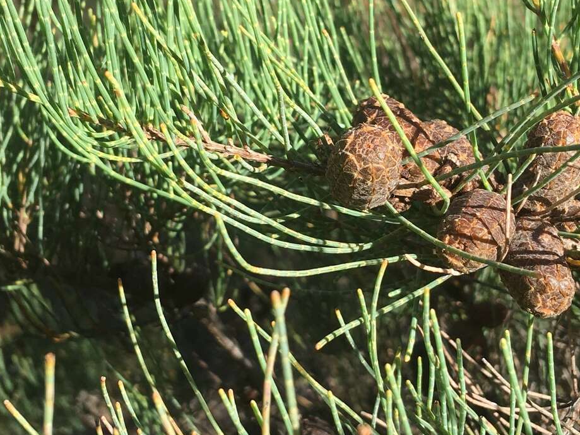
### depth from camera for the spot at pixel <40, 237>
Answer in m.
0.63 metres

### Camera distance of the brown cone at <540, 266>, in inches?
16 inches

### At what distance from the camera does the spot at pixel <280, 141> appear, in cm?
46 centimetres

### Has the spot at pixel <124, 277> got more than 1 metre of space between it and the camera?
nope

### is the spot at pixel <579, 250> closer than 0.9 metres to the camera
yep

